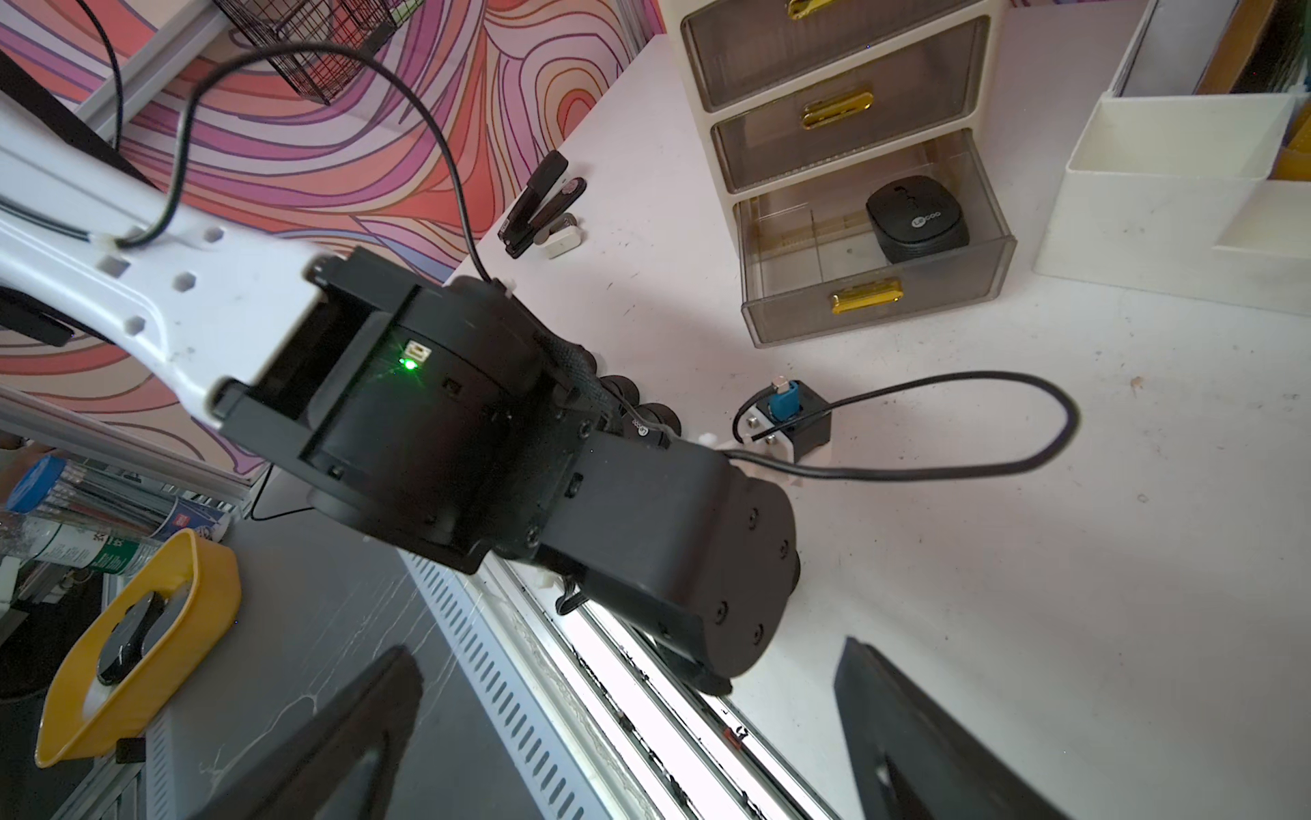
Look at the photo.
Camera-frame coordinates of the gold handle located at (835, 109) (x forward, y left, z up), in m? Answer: (0.365, -0.159, 0.222)
